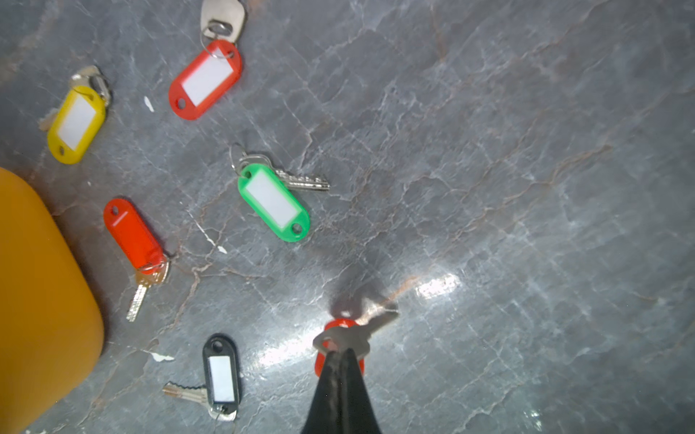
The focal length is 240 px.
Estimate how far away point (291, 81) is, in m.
0.133
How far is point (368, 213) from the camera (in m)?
0.138
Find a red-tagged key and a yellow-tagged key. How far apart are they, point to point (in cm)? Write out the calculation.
Red-tagged key: at (208, 77), depth ~ 13.4 cm
Yellow-tagged key: at (80, 116), depth ~ 14.3 cm
Offset in the image plane ~ 8.2 cm
Depth offset = 14.3 - 13.4 = 0.9 cm
Total distance = sqrt(offset in the image plane**2 + depth offset**2) = sqrt(8.2**2 + 0.9**2) = 8.2 cm
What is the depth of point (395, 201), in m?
0.136
